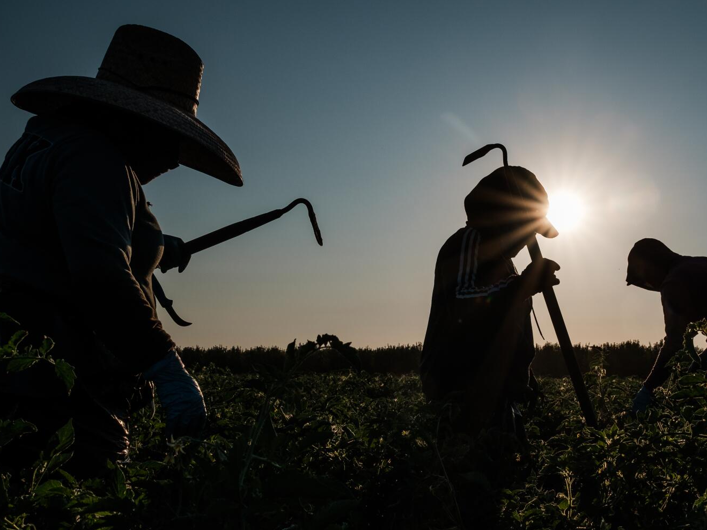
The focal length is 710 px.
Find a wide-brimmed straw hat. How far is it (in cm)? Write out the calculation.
Location: (145, 94)
Opposite edges: (33, 81), (239, 165)
Apparent size = √((239 - 33)² + (165 - 81)²) = 222 px
Real size ≈ 49.0 cm
Distance = focal length × real size / apparent size = 710 × 49.0 / 222 = 156.7 cm
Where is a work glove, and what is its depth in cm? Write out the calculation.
Location: (178, 396)
Opposite edges: (163, 356), (193, 434)
Apparent size = √((193 - 163)² + (434 - 356)²) = 84 px
Real size ≈ 14.8 cm
Distance = focal length × real size / apparent size = 710 × 14.8 / 84 = 125.1 cm
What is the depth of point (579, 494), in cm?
111.2
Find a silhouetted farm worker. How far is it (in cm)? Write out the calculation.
Location: (96, 241)
Opposite edges: (77, 463), (125, 26)
Apparent size = √((125 - 77)² + (463 - 26)²) = 440 px
Real size ≈ 80.9 cm
Distance = focal length × real size / apparent size = 710 × 80.9 / 440 = 130.5 cm
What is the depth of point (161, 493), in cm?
69.0
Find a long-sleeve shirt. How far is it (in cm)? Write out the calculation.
Location: (78, 236)
Opposite edges: (24, 129), (147, 367)
Apparent size = √((147 - 24)² + (367 - 129)²) = 268 px
Real size ≈ 48.4 cm
Distance = focal length × real size / apparent size = 710 × 48.4 / 268 = 128.2 cm
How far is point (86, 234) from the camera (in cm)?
123.4
